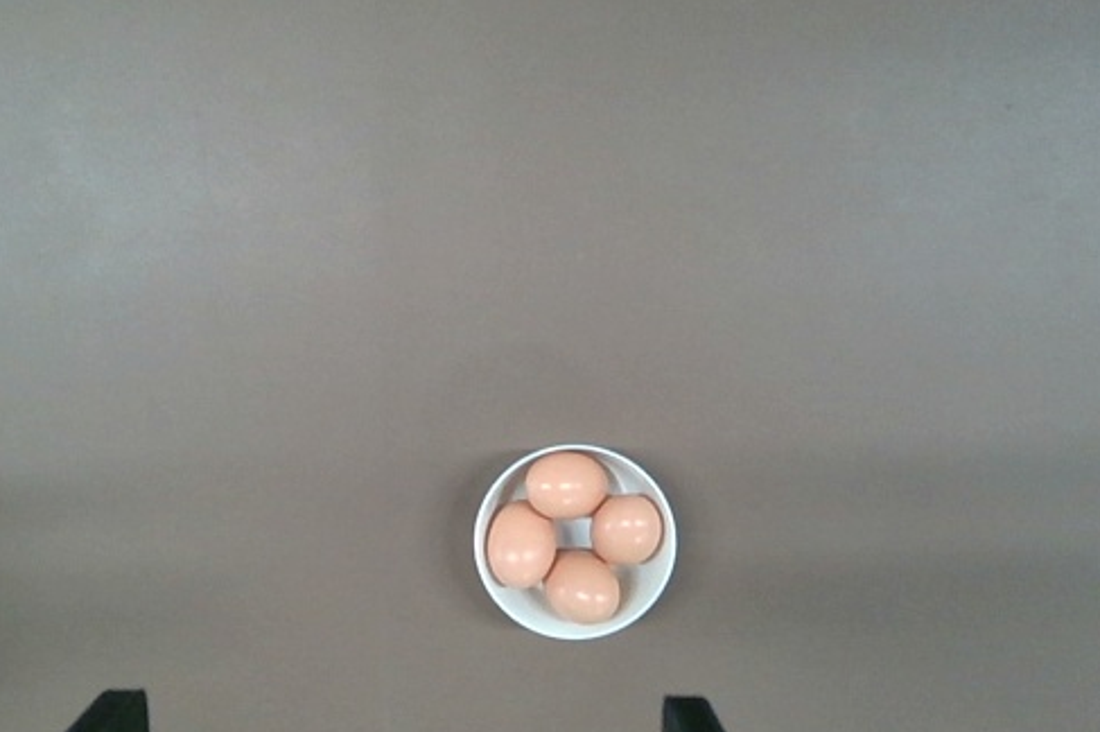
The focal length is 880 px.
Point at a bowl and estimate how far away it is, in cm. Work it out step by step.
Location: (642, 584)
Edges: (475, 542), (676, 542)
Size in pixels = 676 - 475 = 201 px
Physical size: about 12.1 cm
Depth = focal length * physical size / size in pixels = 880 * 12.1 / 201 = 53.0 cm
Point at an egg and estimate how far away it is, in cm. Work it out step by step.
Location: (629, 527)
Edges: (592, 529), (662, 529)
Size in pixels = 662 - 592 = 70 px
Physical size: about 4.1 cm
Depth = focal length * physical size / size in pixels = 880 * 4.1 / 70 = 51.5 cm
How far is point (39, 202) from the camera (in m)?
0.561
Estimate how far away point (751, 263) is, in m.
0.536
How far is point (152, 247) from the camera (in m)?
0.559
